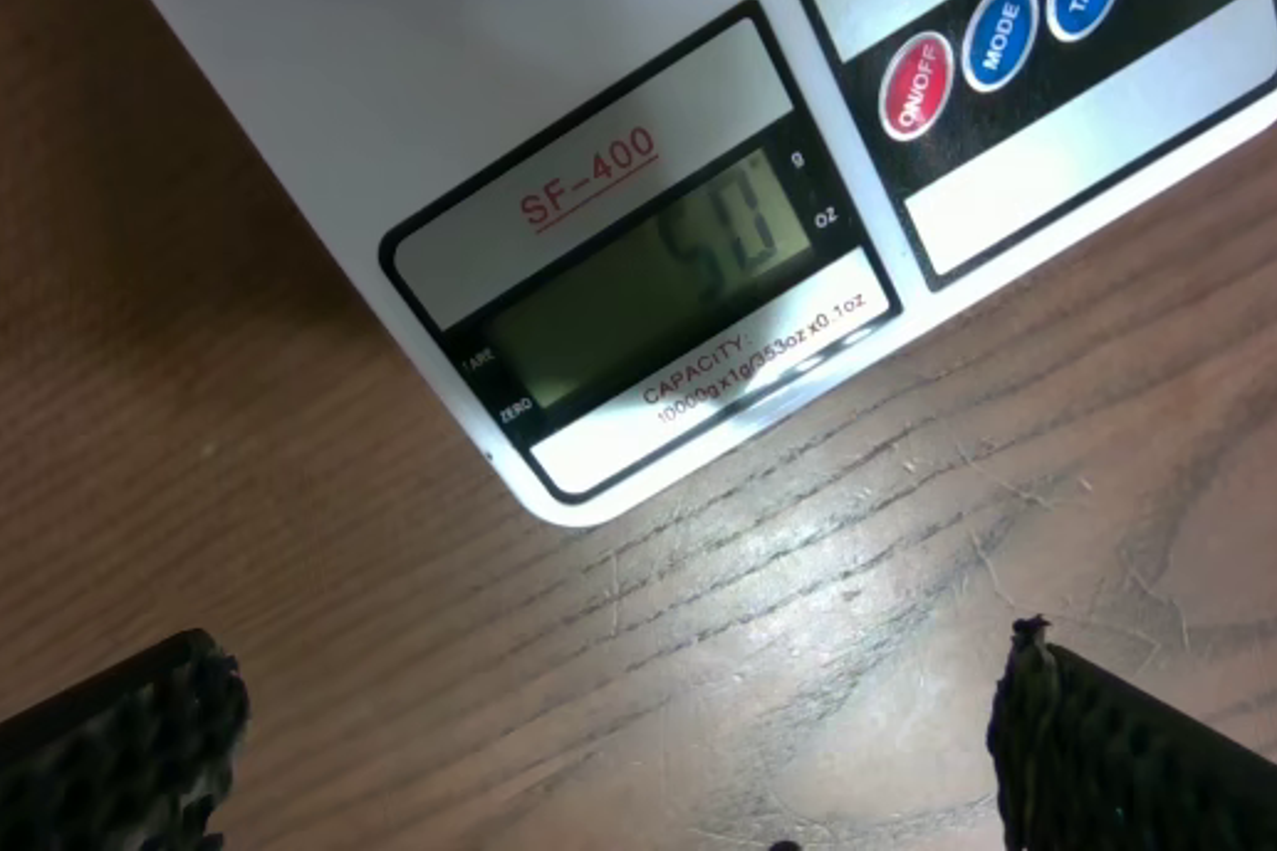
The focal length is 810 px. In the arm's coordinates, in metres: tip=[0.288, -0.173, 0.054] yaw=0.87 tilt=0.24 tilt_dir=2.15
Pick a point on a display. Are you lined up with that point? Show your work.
Display: pixel (676, 278)
Spot straight below the gripper: (598, 530)
Offset right in the image ~ 0.012 m
Offset up in the image ~ 0.046 m
Image right, in the arm's axes = (cos(yaw), sin(yaw)) = (cos(0.87), sin(0.87)) = (0.645, 0.764)
Image up, in the arm's axes = (-sin(yaw), cos(yaw)) = (-0.764, 0.645)
Move = offset right * image right + offset up * image up = 0.012 * (0.645, 0.764) + 0.046 * (-0.764, 0.645) = (-0.027, 0.039) m
Goal = tip + move = (0.288, -0.173) + (-0.027, 0.039) = (0.261, -0.134) m
Distance to move = sqrt((-0.027)**2 + 0.039**2) = 0.047 m
Lined up (within 0.02 m)? 0.047 >= 0.02, so no
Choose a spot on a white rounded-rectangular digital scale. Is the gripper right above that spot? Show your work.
White rounded-rectangular digital scale: pixel (664, 174)
Spot straight below the gripper: (598, 530)
Offset right in the image ~ 0.009 m
Offset up in the image ~ 0.062 m
Image right, in the arm's axes = (cos(yaw), sin(yaw)) = (cos(0.87), sin(0.87)) = (0.645, 0.764)
Image up, in the arm's axes = (-sin(yaw), cos(yaw)) = (-0.764, 0.645)
Move = offset right * image right + offset up * image up = 0.009 * (0.645, 0.764) + 0.062 * (-0.764, 0.645) = (-0.042, 0.047) m
Goal = tip + move = (0.288, -0.173) + (-0.042, 0.047) = (0.246, -0.126) m
Distance to move = sqrt((-0.042)**2 + 0.047**2) = 0.063 m
Lined up (within 0.02 m)? 0.063 >= 0.02, so no
